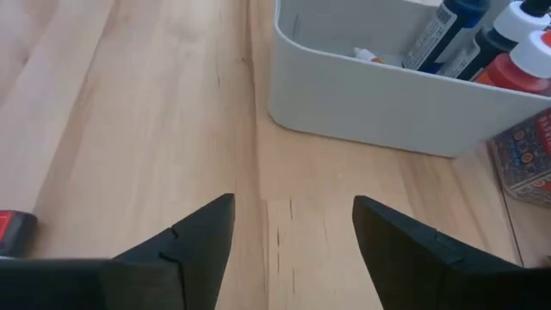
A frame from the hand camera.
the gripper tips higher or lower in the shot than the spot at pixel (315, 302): higher
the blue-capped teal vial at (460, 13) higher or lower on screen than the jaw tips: higher
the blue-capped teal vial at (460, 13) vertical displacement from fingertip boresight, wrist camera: up by 86 mm
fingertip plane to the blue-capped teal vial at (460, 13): 155 mm
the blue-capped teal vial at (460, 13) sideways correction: right by 140 mm
